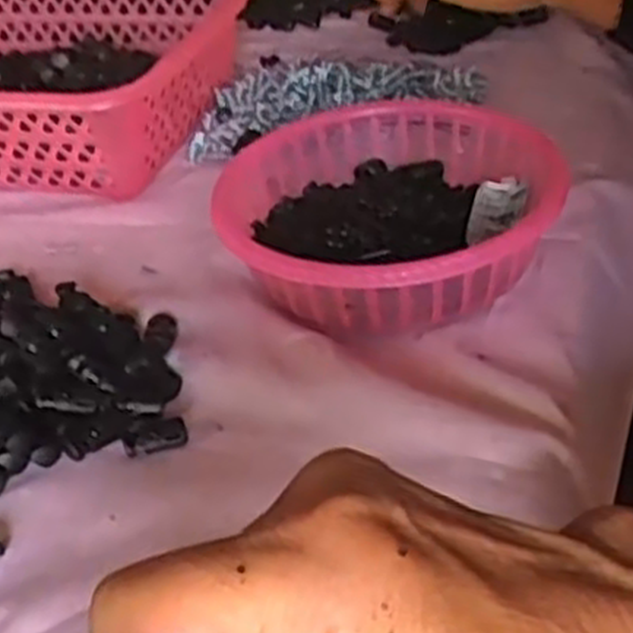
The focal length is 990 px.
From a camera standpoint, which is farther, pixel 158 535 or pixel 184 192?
pixel 184 192

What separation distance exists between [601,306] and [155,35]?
1.271 feet

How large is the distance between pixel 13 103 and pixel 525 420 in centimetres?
33.5

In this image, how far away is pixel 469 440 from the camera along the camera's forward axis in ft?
1.305

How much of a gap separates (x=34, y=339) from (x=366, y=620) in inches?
12.30

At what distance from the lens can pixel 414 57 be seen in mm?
711

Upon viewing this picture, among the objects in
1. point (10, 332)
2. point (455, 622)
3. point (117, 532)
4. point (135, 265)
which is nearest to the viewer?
point (455, 622)

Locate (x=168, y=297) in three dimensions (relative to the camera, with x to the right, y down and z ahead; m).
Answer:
(-0.074, -0.009, 0.501)

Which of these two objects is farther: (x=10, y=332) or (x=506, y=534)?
(x=10, y=332)

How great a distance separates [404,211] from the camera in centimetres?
51.5

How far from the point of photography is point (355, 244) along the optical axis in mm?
500

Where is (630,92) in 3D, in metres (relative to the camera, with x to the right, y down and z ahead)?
(0.204, -0.143, 0.656)

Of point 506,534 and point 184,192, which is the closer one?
point 506,534

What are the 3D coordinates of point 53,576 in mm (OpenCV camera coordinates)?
(-100, 99, 372)

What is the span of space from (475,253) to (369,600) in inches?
10.78

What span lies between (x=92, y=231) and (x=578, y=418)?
0.991ft

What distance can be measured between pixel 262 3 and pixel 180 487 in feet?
1.690

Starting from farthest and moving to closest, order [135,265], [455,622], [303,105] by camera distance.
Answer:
1. [303,105]
2. [135,265]
3. [455,622]

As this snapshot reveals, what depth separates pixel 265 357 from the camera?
0.451 m

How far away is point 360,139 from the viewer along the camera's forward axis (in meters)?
0.566

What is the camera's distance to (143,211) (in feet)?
1.905

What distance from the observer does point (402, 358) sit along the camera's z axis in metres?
0.445

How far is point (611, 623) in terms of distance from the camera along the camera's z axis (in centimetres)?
20.0
